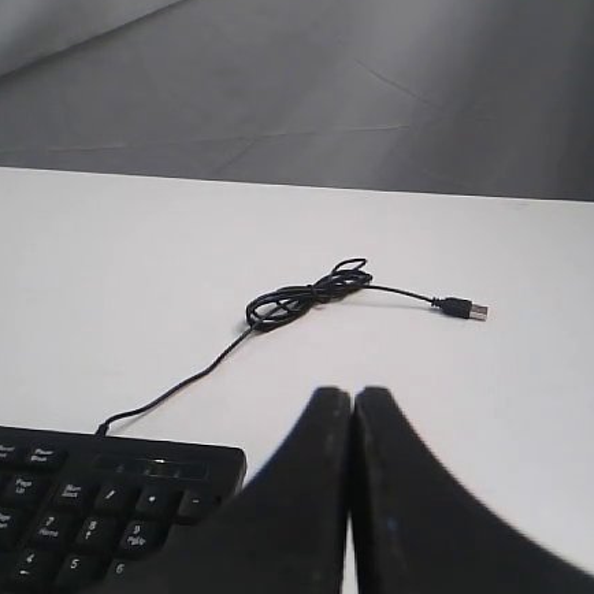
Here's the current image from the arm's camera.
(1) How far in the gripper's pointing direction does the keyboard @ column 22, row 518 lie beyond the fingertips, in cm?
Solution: Looks like 14.7 centimeters.
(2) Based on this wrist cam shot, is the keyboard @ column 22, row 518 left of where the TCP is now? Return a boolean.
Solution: True
